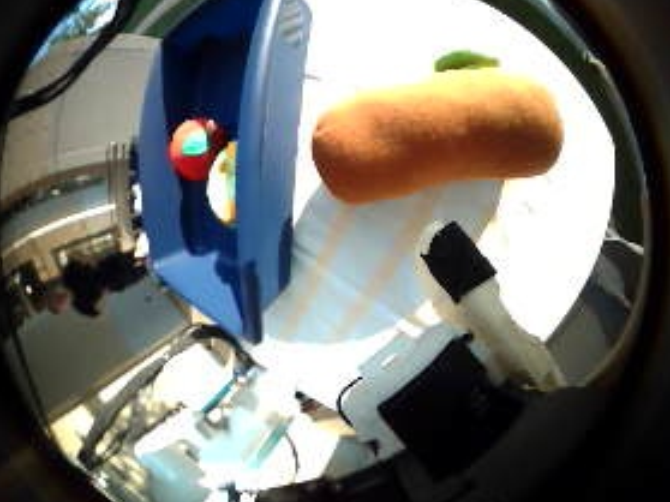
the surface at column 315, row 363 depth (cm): 29
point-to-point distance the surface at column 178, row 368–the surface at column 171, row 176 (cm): 345
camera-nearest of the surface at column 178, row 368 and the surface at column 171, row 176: surface at column 171, row 176
